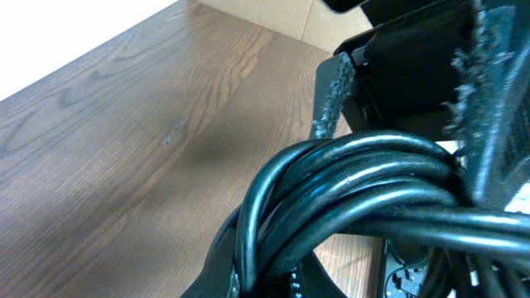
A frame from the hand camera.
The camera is 0.419m above the table.
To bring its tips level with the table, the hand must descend 0.326m.
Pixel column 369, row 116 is 0.323m above the table.
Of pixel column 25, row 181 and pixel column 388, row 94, pixel column 25, row 181 is lower.
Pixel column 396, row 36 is 0.366m above the table.
